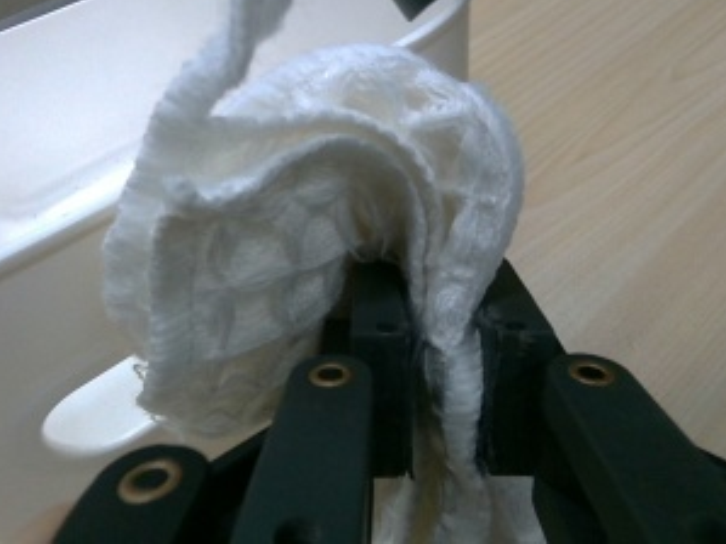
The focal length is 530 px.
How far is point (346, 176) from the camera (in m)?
0.083
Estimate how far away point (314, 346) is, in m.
0.095
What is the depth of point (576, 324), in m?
0.221
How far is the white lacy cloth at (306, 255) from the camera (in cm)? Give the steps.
Physical size ≈ 6.5 cm
Edges: (106, 266), (506, 245)
Apparent size = √((506 - 106)² + (266 - 245)²) = 401 px
Distance from the camera = focal length · physical size / apparent size = 530 · 6.5 / 401 = 8.6 cm
